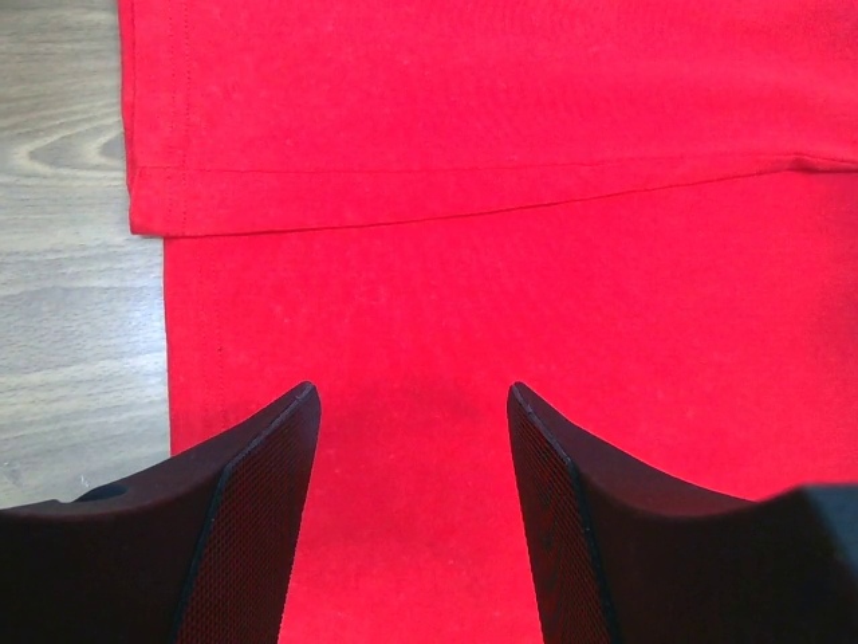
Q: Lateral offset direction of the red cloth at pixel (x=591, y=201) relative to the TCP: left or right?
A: right
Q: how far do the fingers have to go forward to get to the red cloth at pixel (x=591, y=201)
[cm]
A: About 12.9 cm, forward only.
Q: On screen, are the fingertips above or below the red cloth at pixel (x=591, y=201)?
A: In the picture, the fingertips are below the red cloth at pixel (x=591, y=201).
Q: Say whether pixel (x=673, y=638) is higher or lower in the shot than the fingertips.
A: Pixel (x=673, y=638) is lower in the shot.
